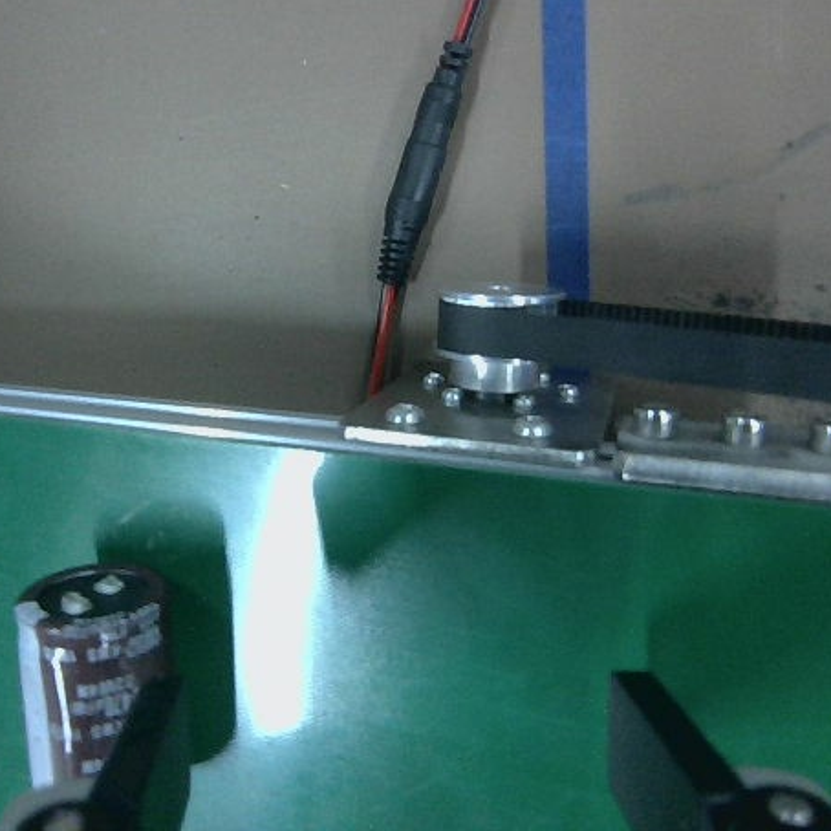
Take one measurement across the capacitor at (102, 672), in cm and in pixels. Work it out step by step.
Real span ~ 2.9 cm
Edges: (20, 680), (168, 667)
Apparent span = sqrt((168 - 20)**2 + (680 - 667)**2) = 149 px
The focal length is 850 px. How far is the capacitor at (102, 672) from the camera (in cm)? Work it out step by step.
Depth = focal length * real span / apparent span = 850 * 2.9 / 149 = 16.5 cm
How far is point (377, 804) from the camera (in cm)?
17.7
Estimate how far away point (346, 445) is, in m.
0.16
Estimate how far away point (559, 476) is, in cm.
14.9
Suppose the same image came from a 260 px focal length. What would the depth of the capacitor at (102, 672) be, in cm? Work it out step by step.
Depth = focal length * real span / apparent span = 260 * 2.9 / 149 = 5.1 cm
